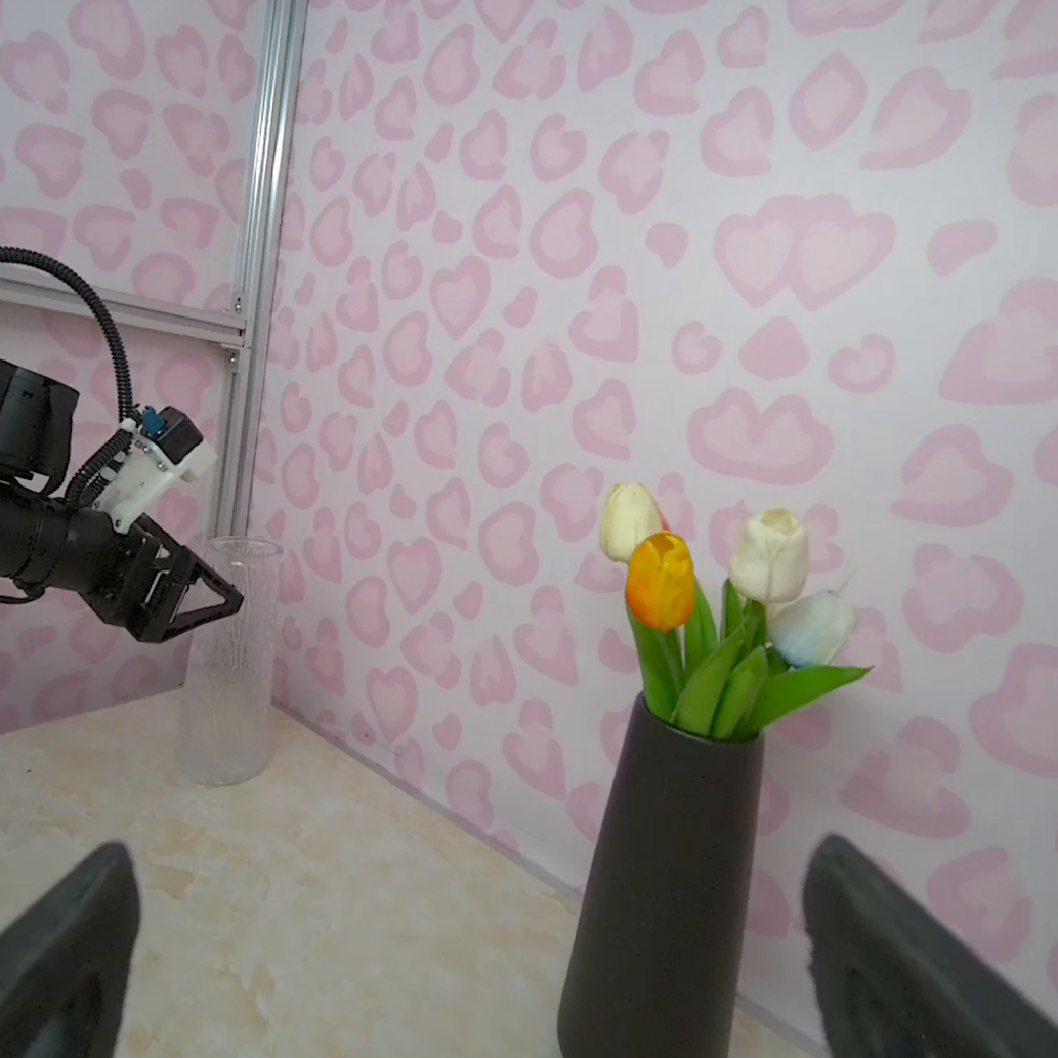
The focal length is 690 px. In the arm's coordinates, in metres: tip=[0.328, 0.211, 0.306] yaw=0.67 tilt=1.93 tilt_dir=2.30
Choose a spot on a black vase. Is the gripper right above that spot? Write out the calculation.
Black vase: pixel (661, 929)
Where the gripper would land: below the picture
Gap right in the picture ≈ 0.136 m
Gap up in the picture ≈ 0.255 m
Picture right, in the arm's axes = (cos(yaw), sin(yaw)) = (cos(0.67), sin(0.67)) = (0.784, 0.621)
Picture up, in the arm's axes = (-sin(yaw), cos(yaw)) = (-0.621, 0.784)
Move = gap right · picture right + gap up · picture up = 0.136 · (0.784, 0.621) + 0.255 · (-0.621, 0.784) = (-0.052, 0.284) m
Target = tip + move = (0.328, 0.211) + (-0.052, 0.284) = (0.276, 0.495) m
Length of the move = √((-0.052)² + 0.284²) = 0.289 m
Lined up (within 0.02 m)? 0.289 ≥ 0.02, so no
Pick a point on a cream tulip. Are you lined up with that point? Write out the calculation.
Cream tulip: pixel (770, 549)
Where the gripper would land: below the picture
Gap right in the picture ≈ 0.144 m
Gap up in the picture ≈ 0.228 m
Picture right, in the arm's axes = (cos(yaw), sin(yaw)) = (cos(0.67), sin(0.67)) = (0.784, 0.621)
Picture up, in the arm's axes = (-sin(yaw), cos(yaw)) = (-0.621, 0.784)
Move = gap right · picture right + gap up · picture up = 0.144 · (0.784, 0.621) + 0.228 · (-0.621, 0.784) = (-0.029, 0.268) m
Target = tip + move = (0.328, 0.211) + (-0.029, 0.268) = (0.299, 0.479) m
Length of the move = √((-0.029)² + 0.268²) = 0.270 m
Lined up (within 0.02 m)? 0.270 ≥ 0.02, so no
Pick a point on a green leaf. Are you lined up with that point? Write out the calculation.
Green leaf: pixel (709, 681)
Where the gripper would land: below the picture
Gap right in the picture ≈ 0.136 m
Gap up in the picture ≈ 0.252 m
Picture right, in the arm's axes = (cos(yaw), sin(yaw)) = (cos(0.67), sin(0.67)) = (0.784, 0.621)
Picture up, in the arm's axes = (-sin(yaw), cos(yaw)) = (-0.621, 0.784)
Move = gap right · picture right + gap up · picture up = 0.136 · (0.784, 0.621) + 0.252 · (-0.621, 0.784) = (-0.050, 0.282) m
Target = tip + move = (0.328, 0.211) + (-0.050, 0.282) = (0.278, 0.493) m
Length of the move = √((-0.050)² + 0.282²) = 0.286 m
Lined up (within 0.02 m)? 0.286 ≥ 0.02, so no
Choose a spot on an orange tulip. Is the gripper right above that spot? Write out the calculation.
Orange tulip: pixel (661, 592)
Where the gripper would land: below the picture
Gap right in the picture ≈ 0.095 m
Gap up in the picture ≈ 0.226 m
Picture right, in the arm's axes = (cos(yaw), sin(yaw)) = (cos(0.67), sin(0.67)) = (0.784, 0.621)
Picture up, in the arm's axes = (-sin(yaw), cos(yaw)) = (-0.621, 0.784)
Move = gap right · picture right + gap up · picture up = 0.095 · (0.784, 0.621) + 0.226 · (-0.621, 0.784) = (-0.066, 0.236) m
Target = tip + move = (0.328, 0.211) + (-0.066, 0.236) = (0.262, 0.447) m
Length of the move = √((-0.066)² + 0.236²) = 0.245 m
Lined up (within 0.02 m)? 0.245 ≥ 0.02, so no
